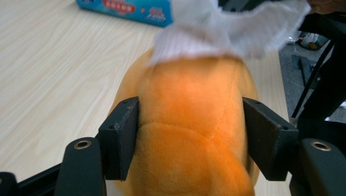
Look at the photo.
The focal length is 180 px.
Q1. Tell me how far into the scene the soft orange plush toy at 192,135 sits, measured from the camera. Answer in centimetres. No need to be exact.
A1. 8 cm

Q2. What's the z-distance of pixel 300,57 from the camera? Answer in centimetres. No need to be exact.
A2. 130 cm

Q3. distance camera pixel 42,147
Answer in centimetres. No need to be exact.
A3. 17 cm

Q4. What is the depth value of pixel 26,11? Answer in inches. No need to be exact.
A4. 12 in

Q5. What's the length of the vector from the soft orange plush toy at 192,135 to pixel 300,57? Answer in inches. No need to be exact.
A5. 62 in

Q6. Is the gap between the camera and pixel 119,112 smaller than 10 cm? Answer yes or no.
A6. yes

